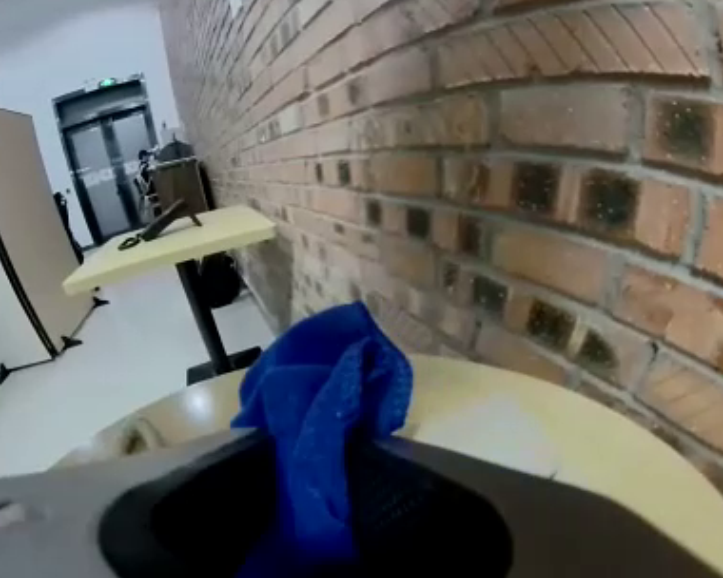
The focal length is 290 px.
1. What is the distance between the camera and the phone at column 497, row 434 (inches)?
9.0 inches.
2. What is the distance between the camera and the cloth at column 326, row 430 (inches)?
3.8 inches.
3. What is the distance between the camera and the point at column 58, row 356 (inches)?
49.8 inches.
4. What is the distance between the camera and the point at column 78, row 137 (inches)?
122.8 inches.
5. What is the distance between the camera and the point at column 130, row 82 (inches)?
128.1 inches.
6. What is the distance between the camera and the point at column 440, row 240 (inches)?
14.0 inches.
